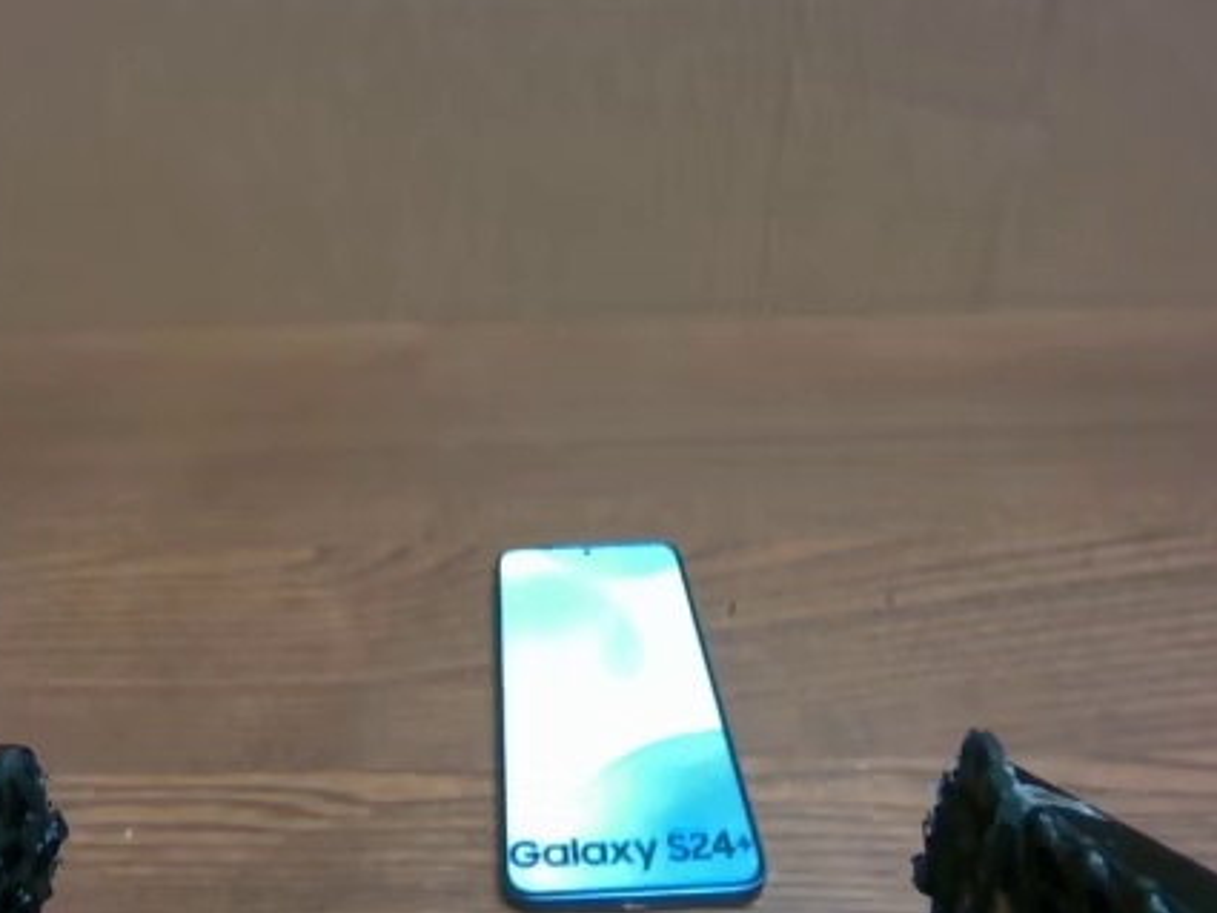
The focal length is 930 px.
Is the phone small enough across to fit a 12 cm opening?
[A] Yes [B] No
A

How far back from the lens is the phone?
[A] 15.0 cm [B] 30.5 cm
B

